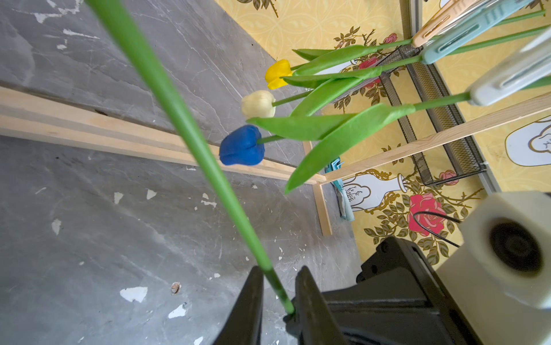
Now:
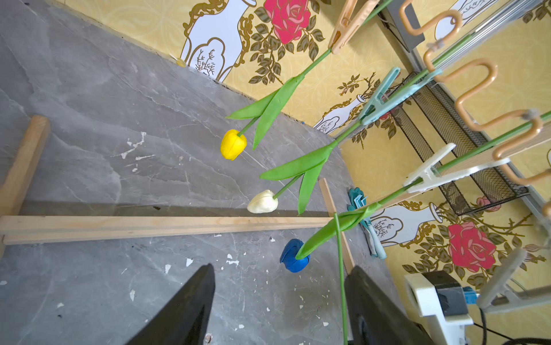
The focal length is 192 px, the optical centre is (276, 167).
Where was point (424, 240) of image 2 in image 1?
[388, 207]
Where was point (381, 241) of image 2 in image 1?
[351, 206]
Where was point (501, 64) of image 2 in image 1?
[488, 47]
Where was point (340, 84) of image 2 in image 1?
[337, 34]
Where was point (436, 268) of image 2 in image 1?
[394, 232]
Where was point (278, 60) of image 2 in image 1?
out of view
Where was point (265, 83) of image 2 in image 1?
[256, 6]
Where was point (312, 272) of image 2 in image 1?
[291, 225]
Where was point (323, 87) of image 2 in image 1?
[319, 33]
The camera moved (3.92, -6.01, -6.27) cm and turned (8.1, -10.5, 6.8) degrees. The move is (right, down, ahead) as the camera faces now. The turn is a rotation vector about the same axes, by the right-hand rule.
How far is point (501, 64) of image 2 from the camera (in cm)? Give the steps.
In image 1: (488, 47)
Lens distortion: small, but non-square pixels can throw off triangulation
Estimated depth ≈ 58.9 cm
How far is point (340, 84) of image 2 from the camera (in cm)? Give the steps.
In image 1: (337, 34)
Lens distortion: small, but non-square pixels can throw off triangulation
Estimated depth ≈ 69.1 cm
